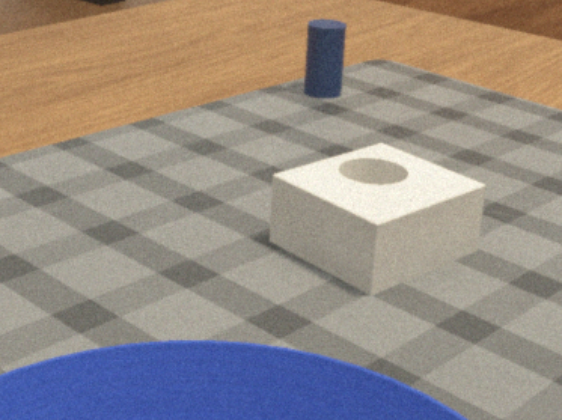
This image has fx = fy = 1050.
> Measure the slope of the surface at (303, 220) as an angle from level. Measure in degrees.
90
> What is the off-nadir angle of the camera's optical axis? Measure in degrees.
66
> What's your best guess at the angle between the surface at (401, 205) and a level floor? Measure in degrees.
1
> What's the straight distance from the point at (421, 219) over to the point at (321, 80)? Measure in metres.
0.234
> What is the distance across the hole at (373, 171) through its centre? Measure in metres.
0.031
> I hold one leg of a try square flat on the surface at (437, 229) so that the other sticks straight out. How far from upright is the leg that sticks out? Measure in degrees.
90
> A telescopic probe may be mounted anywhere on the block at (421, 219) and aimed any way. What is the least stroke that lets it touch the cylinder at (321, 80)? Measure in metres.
0.159
